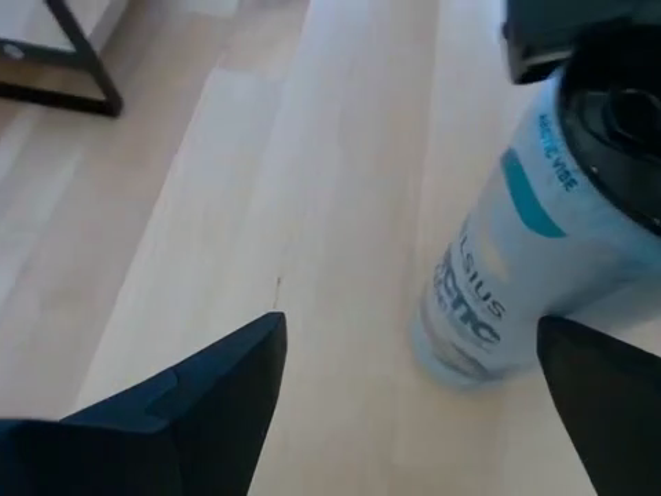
### What is the distance between the camera and the pale blue-and-white slim can at pixel <533, 234>?
A) 0.139 m B) 0.201 m C) 0.096 m D) 0.066 m
C

### Is the point at <57, 193> farther from the camera than the point at <630, 469>, or is it the other way around?
A) the point at <57, 193> B) the point at <630, 469>
A

### Please report the distance between the lens and the point at <271, 382>.
A) 0.162 m B) 0.095 m
B

